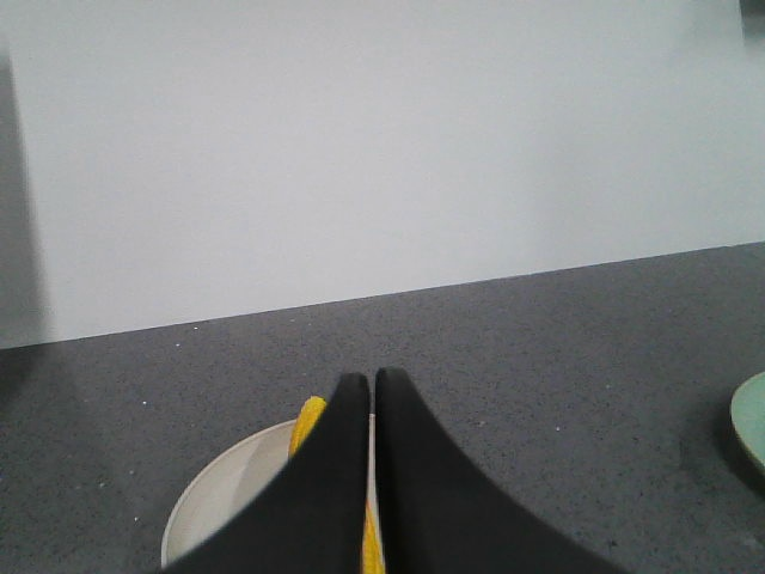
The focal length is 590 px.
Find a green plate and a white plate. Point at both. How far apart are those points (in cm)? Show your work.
Green plate: pixel (747, 405), depth ≈ 41.8 cm
White plate: pixel (237, 475), depth ≈ 41.0 cm
Gap in the image plane ≈ 36.0 cm
Depth gap = 41.8 - 41.0 = 0.8 cm
Straight-line distance = √(gap in the image plane² + depth gap²) = √(36.0² + 0.8²) = 36.0 cm
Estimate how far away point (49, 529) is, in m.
0.403
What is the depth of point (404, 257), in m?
0.705
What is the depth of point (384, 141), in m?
0.648
